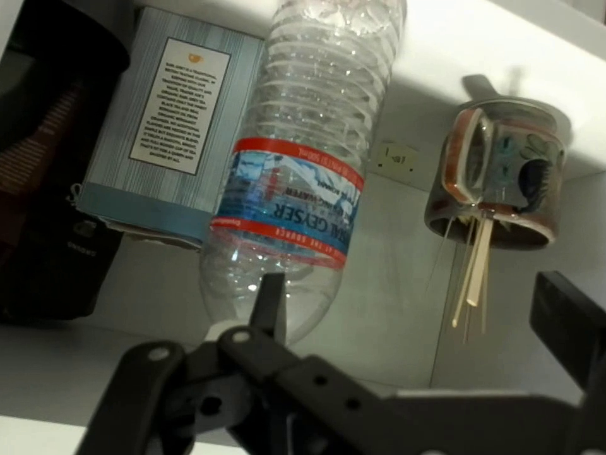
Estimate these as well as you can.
What distance separates the bottle at pixel (317, 94) from the dark bag at pixel (44, 208) in millimeters? Roughly is fine. Format: JSON
Answer:
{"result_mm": 243}
What distance separates the decorated mug at pixel (524, 163) from the tea box at pixel (177, 113) in millimeters? Roughly is fine. Format: JSON
Answer:
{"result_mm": 204}
What distance separates the spot at pixel (331, 415) from the spot at pixel (429, 30) in millimeters? Roughly is fine. Format: JSON
Answer:
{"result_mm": 218}
What distance separates the spot at pixel (288, 277) from the spot at pixel (382, 232) in millimeters? Roughly is fine. Format: JSON
Answer:
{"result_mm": 302}
What distance separates the spot at pixel (514, 235) from the spot at pixel (557, 349) in millimeters? Roughly is fine. Format: JSON
Answer:
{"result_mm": 167}
Compare the depth of the decorated mug at pixel (524, 163) and the bottle at pixel (317, 94); which is closer to the camera? Format: JSON
Answer:
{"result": "bottle"}
Please tell me whether the tea box at pixel (177, 113) or the dark bag at pixel (44, 208) is farther from the camera. Format: JSON
Answer:
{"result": "dark bag"}
